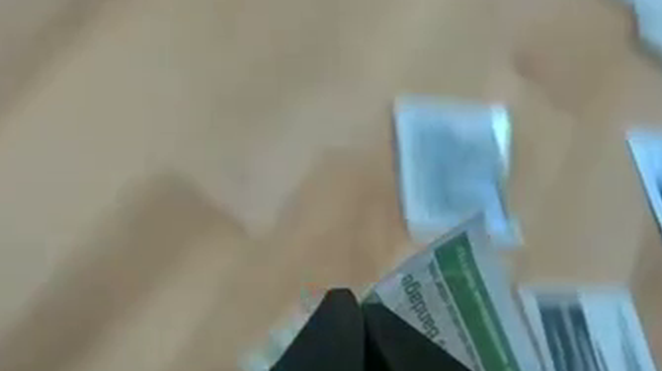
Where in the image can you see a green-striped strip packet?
(483, 326)

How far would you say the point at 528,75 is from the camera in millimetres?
295

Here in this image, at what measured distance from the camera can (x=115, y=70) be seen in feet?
0.73

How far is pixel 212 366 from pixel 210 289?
2.4 cm

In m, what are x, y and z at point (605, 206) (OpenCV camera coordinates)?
(0.118, 0.009, 0.279)

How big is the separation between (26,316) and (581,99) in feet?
0.82

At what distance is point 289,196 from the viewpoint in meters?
0.23

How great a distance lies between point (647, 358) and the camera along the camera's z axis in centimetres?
25.0

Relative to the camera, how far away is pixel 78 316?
0.609 feet

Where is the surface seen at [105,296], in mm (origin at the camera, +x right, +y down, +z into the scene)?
(-69, 34, 191)

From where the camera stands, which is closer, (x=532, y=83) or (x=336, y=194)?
(x=336, y=194)

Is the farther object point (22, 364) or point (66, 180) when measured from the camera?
point (66, 180)

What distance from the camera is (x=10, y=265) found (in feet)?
0.61

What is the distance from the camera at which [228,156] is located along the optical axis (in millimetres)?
225

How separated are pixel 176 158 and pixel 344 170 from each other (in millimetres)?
62

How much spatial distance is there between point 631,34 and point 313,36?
0.18m

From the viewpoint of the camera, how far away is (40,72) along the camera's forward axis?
21.3 cm

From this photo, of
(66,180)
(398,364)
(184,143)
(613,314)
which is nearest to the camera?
(398,364)
